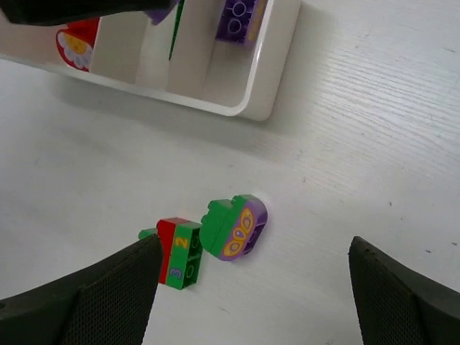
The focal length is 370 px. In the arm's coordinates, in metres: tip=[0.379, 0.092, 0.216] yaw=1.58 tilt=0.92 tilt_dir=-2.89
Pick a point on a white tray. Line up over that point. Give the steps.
White tray: at (227, 79)
Going straight down, the gripper lands at: (330, 221)
Error right in the image ≈ -0.103 m
Error up in the image ≈ 0.141 m
Image right, in the arm's axes = (cos(yaw), sin(yaw)) = (cos(1.58), sin(1.58)) = (-0.009, 1.000)
Image up, in the arm's axes = (-sin(yaw), cos(yaw)) = (-1.000, -0.009)
Move = error right × image right + error up × image up = -0.103 × (-0.009, 1.000) + 0.141 × (-1.000, -0.009) = (-0.140, -0.104) m
Goal = tip + move = (0.379, 0.092) + (-0.140, -0.104) = (0.239, -0.012) m
Distance to move = √((-0.140)² + (-0.104)²) = 0.174 m
Lined up already (within 0.02 m)? 0.174 ≥ 0.02, so no
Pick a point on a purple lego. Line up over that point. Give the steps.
Purple lego: at (243, 11)
Going straight down, the gripper lands at: (330, 221)
Error right in the image ≈ -0.079 m
Error up in the image ≈ 0.199 m
Image right, in the arm's axes = (cos(yaw), sin(yaw)) = (cos(1.58), sin(1.58)) = (-0.009, 1.000)
Image up, in the arm's axes = (-sin(yaw), cos(yaw)) = (-1.000, -0.009)
Move = error right × image right + error up × image up = -0.079 × (-0.009, 1.000) + 0.199 × (-1.000, -0.009) = (-0.198, -0.081) m
Goal = tip + move = (0.379, 0.092) + (-0.198, -0.081) = (0.181, 0.011) m
Distance to move = √((-0.198)² + (-0.081)²) = 0.214 m
Lined up already (within 0.02 m)? 0.214 ≥ 0.02, so no
